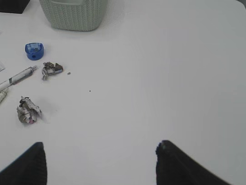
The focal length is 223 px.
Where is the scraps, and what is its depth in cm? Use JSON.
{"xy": [29, 110], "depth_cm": 37.7}
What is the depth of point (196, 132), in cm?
37.1
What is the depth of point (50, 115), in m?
0.393
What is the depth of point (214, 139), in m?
0.364
